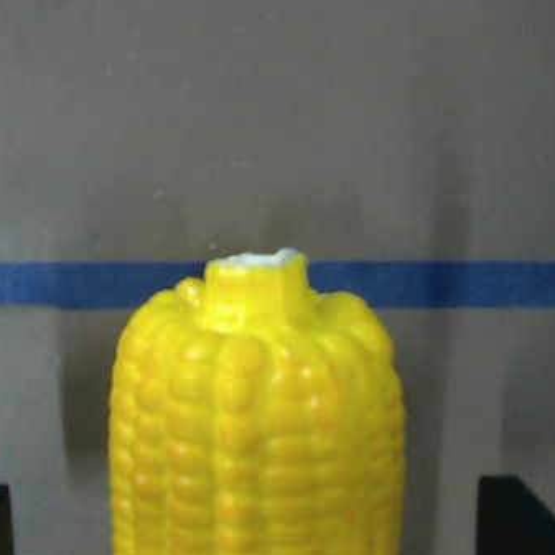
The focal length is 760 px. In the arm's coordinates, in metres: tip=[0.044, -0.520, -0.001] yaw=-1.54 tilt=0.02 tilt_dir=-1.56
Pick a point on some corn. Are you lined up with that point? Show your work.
Corn: pixel (257, 452)
Where the gripper would land: (239, 498)
Offset right in the image ≈ 0.000 m
Offset up in the image ≈ 0.028 m
Image right, in the arm's axes = (cos(yaw), sin(yaw)) = (cos(-1.54), sin(-1.54)) = (0.031, -1.000)
Image up, in the arm's axes = (-sin(yaw), cos(yaw)) = (1.000, 0.031)
Move = offset right × image right + offset up × image up = 0.000 × (0.031, -1.000) + 0.028 × (1.000, 0.031) = (0.028, 0.001) m
Target = tip + move = (0.044, -0.520) + (0.028, 0.001) = (0.072, -0.519) m
Distance to move = √(0.028² + 0.001²) = 0.028 m
Lined up (within 0.02 m)? 0.028 ≥ 0.02, so no
